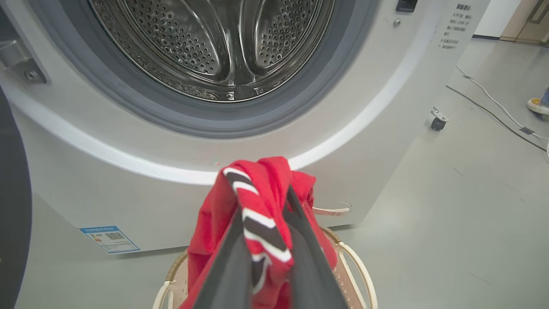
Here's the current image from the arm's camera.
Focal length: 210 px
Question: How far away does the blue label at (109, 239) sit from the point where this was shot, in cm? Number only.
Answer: 40.2

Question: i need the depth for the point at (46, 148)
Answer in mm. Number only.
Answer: 246

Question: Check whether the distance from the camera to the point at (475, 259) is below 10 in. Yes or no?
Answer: no

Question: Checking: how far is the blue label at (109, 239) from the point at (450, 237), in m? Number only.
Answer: 0.766

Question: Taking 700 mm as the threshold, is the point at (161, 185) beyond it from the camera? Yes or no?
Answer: no

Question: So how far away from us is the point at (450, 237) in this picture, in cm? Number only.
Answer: 50.6

